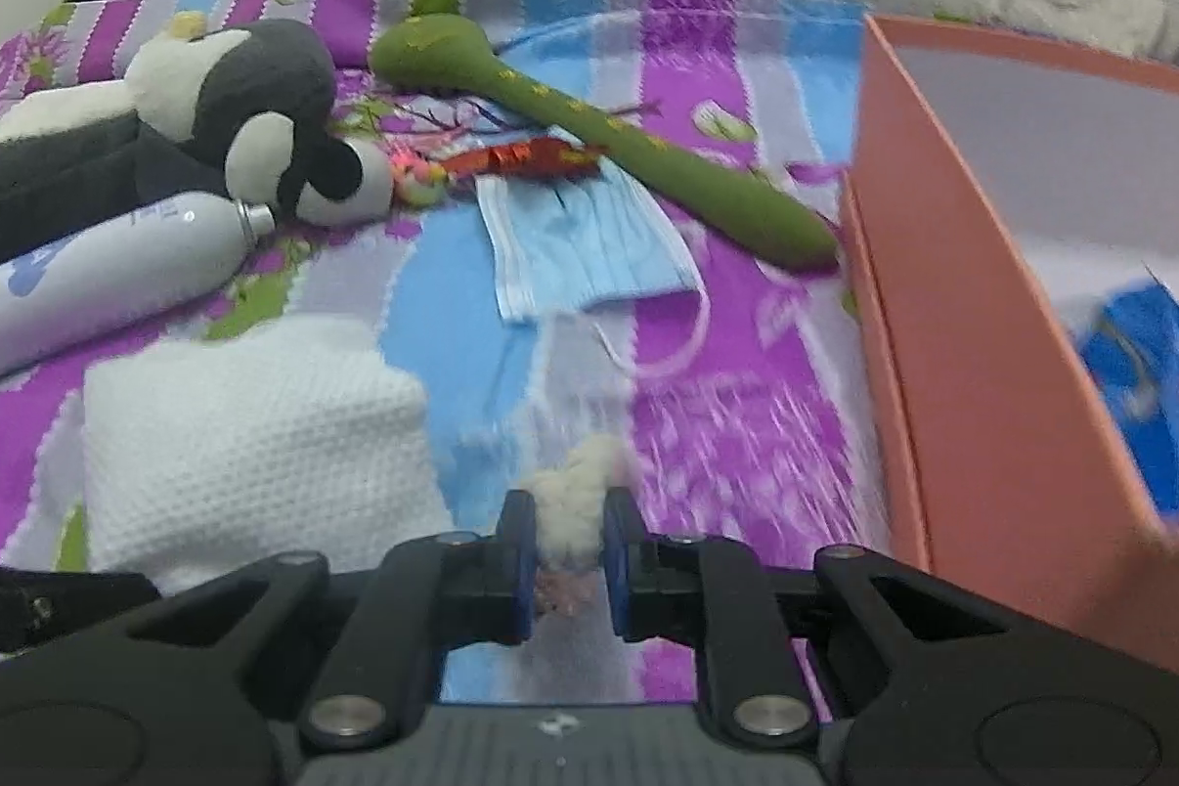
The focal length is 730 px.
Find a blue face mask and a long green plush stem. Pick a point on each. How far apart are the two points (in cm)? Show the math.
Blue face mask: pixel (586, 241), depth ≈ 36.6 cm
Long green plush stem: pixel (433, 52), depth ≈ 53.8 cm
Offset across the image ≈ 21.0 cm
Depth offset = 53.8 − 36.6 = 17.2 cm
Distance = √(offset across the image² + depth offset²) = √(21.0² + 17.2²) = 27.1 cm
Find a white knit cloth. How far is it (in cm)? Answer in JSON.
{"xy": [270, 440], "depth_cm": 18.9}
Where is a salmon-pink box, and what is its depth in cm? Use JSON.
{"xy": [1020, 176], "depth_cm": 33.2}
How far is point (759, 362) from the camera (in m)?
0.295
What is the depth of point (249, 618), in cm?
7.6
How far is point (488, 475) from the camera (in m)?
0.241
